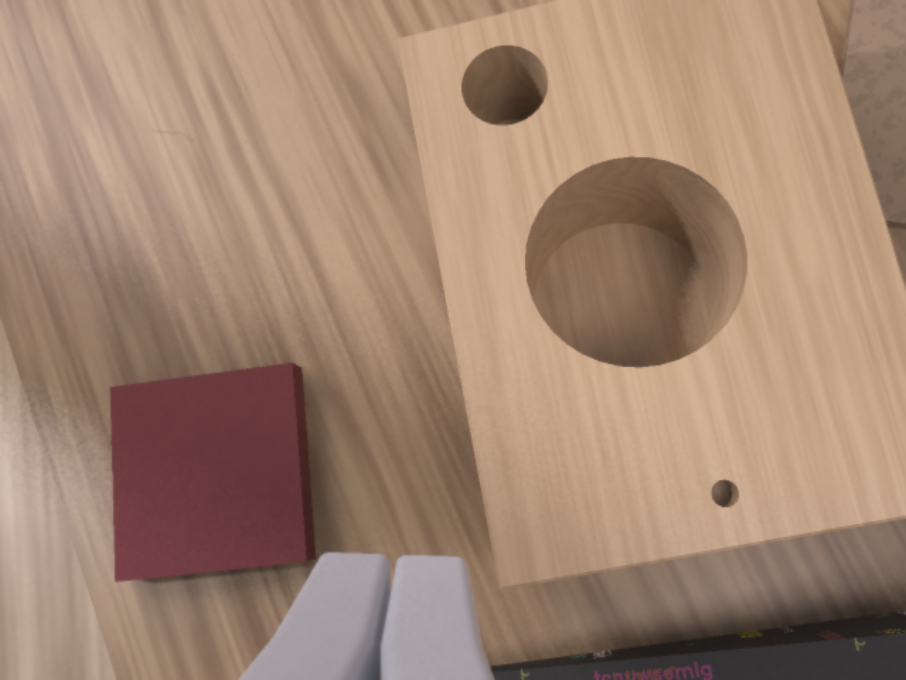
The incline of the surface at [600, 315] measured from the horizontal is 0 degrees.
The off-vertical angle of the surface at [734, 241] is 0 degrees.
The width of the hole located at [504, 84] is 1.7 centimeters.
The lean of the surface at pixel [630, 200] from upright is 0 degrees.
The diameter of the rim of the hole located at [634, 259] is 3.9 centimeters.
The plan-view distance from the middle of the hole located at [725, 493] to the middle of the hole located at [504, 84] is 8.5 centimeters.
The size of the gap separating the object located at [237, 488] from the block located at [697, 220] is 4.2 centimeters.
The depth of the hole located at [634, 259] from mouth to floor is 3.8 centimeters.
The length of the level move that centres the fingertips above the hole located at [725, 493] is 5.0 centimeters.
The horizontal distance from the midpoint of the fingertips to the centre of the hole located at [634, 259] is 6.5 centimeters.
